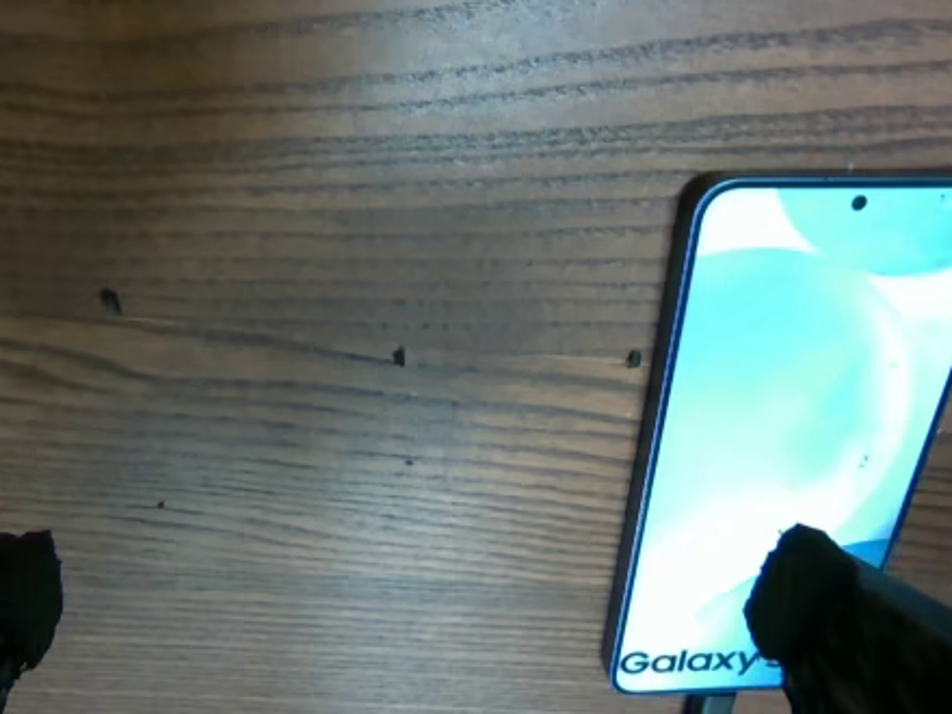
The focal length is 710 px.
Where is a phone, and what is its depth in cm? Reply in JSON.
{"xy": [831, 269], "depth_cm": 16.1}
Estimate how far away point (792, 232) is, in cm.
15.8
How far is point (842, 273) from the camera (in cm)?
16.2
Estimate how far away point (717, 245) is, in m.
0.16
